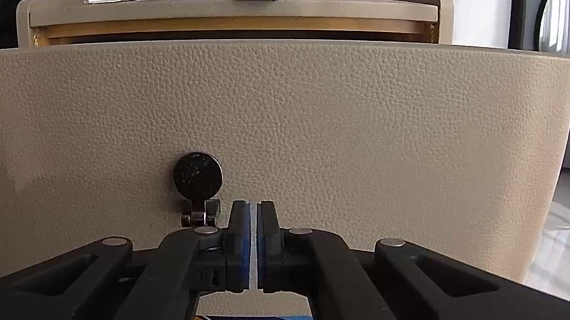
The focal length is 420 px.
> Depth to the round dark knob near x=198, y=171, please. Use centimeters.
Along the camera's viewing axis, the round dark knob near x=198, y=171 is 18.0 centimeters out.
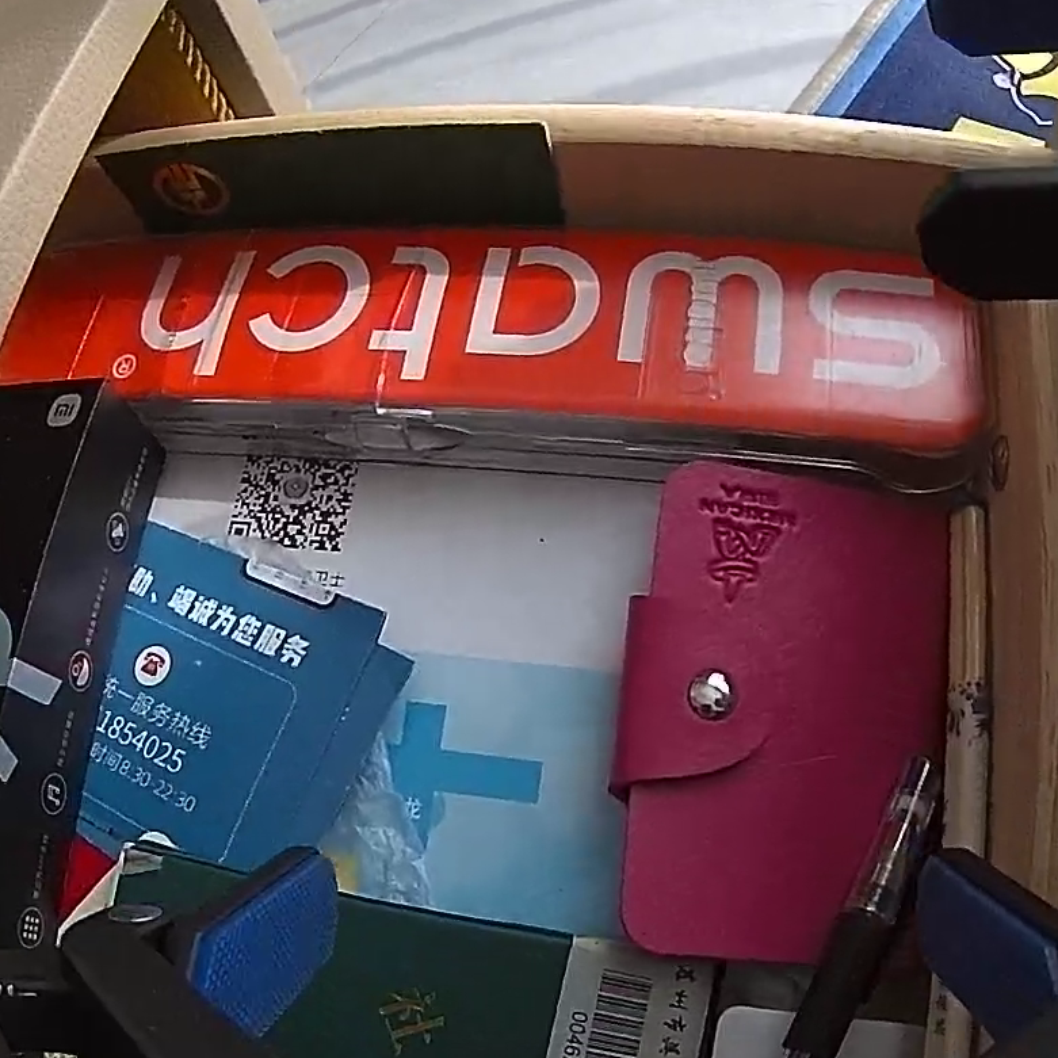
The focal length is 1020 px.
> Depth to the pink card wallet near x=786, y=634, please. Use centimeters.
Along the camera's viewing axis, the pink card wallet near x=786, y=634 is 20.4 centimeters out.
